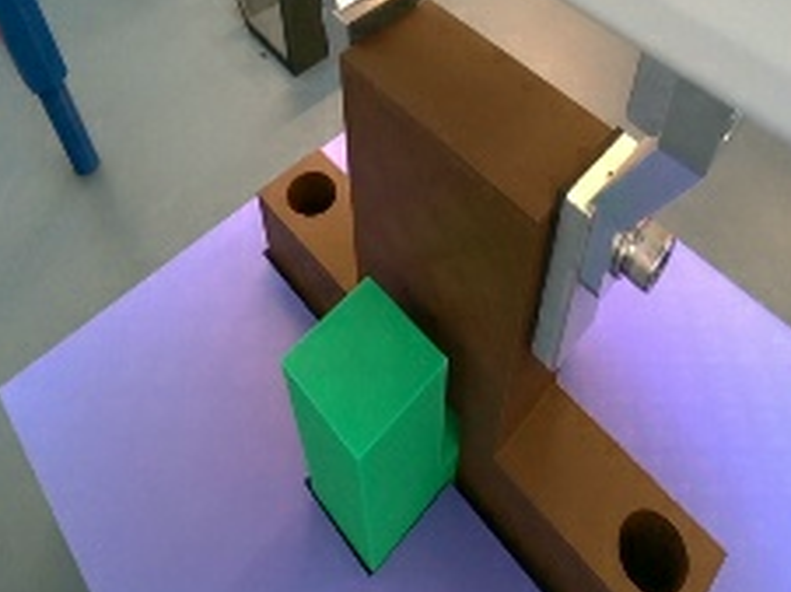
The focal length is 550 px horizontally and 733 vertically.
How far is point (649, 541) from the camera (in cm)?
17.3
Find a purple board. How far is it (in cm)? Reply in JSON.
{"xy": [166, 492], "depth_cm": 17.8}
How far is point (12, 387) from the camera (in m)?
0.195
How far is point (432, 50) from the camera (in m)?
0.138
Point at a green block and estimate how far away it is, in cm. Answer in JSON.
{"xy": [369, 415], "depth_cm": 13.1}
